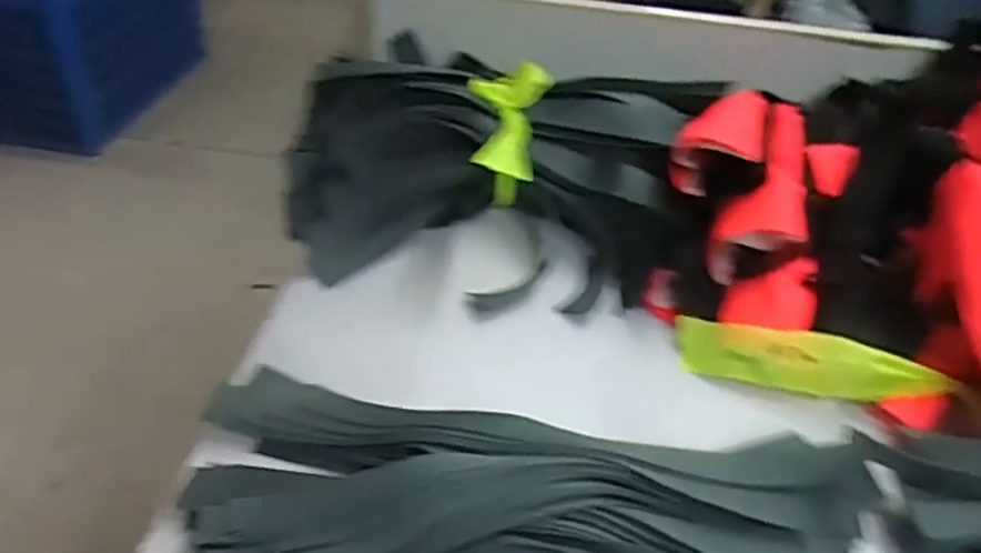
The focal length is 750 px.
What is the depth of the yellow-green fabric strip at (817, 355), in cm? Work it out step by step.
Edge pixels: (675, 338), (958, 386)
True size: about 25.3 cm
Apparent size = sqrt((958 - 675)^2 + (386 - 338)^2) = 287 px
Depth = focal length * true size / apparent size = 750 * 25.3 / 287 = 66.1 cm
